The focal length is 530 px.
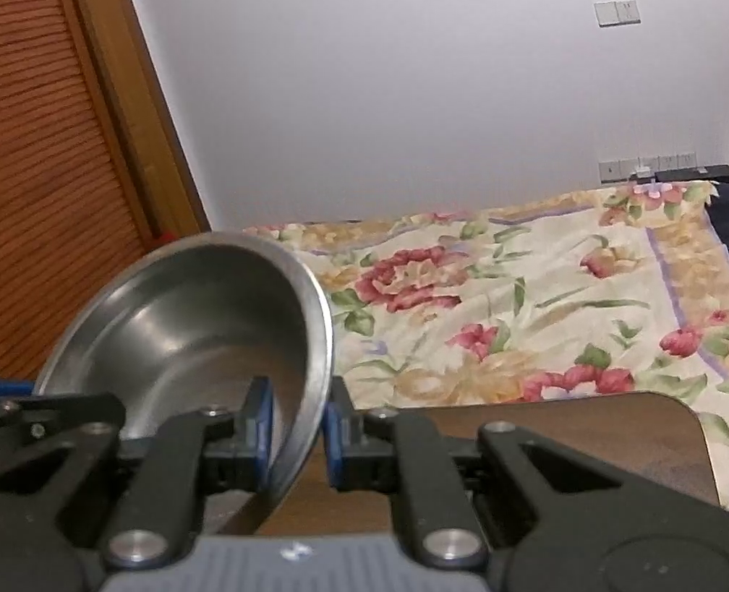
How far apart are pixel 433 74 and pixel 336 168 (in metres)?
0.572

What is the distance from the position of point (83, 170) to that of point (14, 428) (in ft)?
4.060

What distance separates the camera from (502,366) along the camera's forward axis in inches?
33.75

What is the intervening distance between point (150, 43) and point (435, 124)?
4.373 feet

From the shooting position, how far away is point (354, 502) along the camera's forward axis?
1.093ft

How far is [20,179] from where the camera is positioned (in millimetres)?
991

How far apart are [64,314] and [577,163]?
1.810 m

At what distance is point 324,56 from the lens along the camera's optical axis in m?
1.953

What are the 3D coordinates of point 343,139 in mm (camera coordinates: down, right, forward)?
(-636, -80, 2115)

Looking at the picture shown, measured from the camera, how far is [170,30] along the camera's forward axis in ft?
6.699

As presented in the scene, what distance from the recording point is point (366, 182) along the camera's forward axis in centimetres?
218.9

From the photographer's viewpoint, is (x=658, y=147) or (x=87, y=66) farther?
(x=658, y=147)

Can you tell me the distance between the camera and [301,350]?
16.3cm

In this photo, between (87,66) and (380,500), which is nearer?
(380,500)

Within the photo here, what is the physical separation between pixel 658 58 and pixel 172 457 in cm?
210.3

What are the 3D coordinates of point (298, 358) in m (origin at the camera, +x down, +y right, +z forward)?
(0.019, -0.020, 0.164)

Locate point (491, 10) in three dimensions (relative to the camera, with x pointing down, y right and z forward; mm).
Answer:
(-1018, 488, 1709)

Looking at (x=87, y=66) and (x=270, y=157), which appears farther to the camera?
(x=270, y=157)

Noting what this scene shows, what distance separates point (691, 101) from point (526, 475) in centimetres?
212.8

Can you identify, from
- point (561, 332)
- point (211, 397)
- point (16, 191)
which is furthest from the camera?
point (16, 191)

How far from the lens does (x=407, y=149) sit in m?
2.072

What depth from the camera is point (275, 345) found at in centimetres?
17.5

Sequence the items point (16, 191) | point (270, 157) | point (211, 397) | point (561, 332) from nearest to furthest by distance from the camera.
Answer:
point (211, 397) < point (561, 332) < point (16, 191) < point (270, 157)
